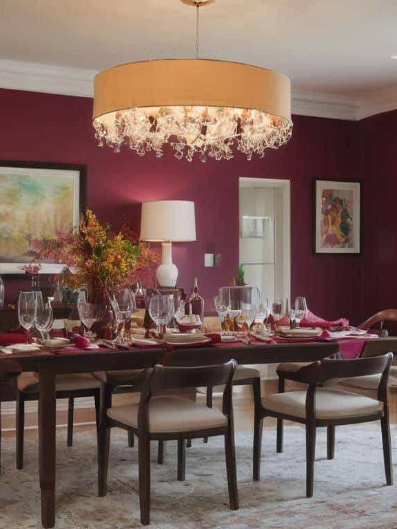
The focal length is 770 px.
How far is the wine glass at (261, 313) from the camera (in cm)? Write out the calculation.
Opposite edges: (265, 298), (259, 328)
Real size: about 17.3 cm
Size in pixels = sqrt((265 - 259)^2 + (328 - 298)^2) = 31 px
Depth = focal length * real size / size in pixels = 770 * 17.3 / 31 = 429.7 cm
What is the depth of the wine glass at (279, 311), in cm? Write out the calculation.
Opposite edges: (278, 298), (278, 329)
Real size: about 17.4 cm
Size in pixels = 329 - 298 = 31 px
Depth = focal length * real size / size in pixels = 770 * 17.4 / 31 = 432.2 cm
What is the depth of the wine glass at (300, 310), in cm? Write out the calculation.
Opposite edges: (299, 296), (297, 326)
Real size: about 17.8 cm
Size in pixels = sqrt((299 - 297)^2 + (326 - 296)^2) = 30 px
Depth = focal length * real size / size in pixels = 770 * 17.8 / 30 = 456.9 cm
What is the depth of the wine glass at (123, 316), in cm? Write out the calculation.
Opposite edges: (123, 288), (122, 341)
Real size: about 27.3 cm
Size in pixels = sqrt((123 - 122)^2 + (341 - 288)^2) = 53 px
Depth = focal length * real size / size in pixels = 770 * 27.3 / 53 = 396.6 cm
